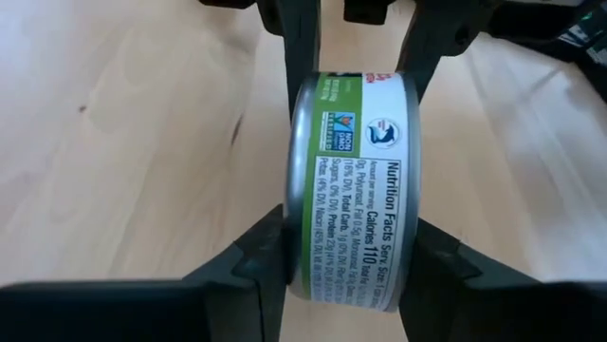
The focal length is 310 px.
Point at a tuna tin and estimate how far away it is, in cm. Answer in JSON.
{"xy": [353, 176], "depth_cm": 8.0}
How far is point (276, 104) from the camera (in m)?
0.229
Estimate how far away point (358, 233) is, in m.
0.079
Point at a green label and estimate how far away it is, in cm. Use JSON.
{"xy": [338, 96], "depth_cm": 9.0}
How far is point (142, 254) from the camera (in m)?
0.147
